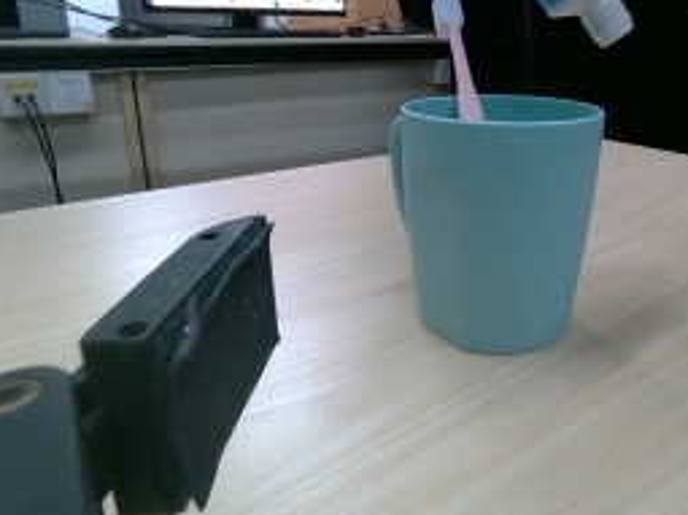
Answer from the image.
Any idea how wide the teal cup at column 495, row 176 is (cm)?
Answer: Probably around 7.9 cm.
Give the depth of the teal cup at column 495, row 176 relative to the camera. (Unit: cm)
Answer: I'd say 21.9 cm.
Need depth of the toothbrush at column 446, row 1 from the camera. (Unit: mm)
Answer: It's roughly 302 mm from the lens.
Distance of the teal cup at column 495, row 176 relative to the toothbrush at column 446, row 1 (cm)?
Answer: It's about 12.7 cm.
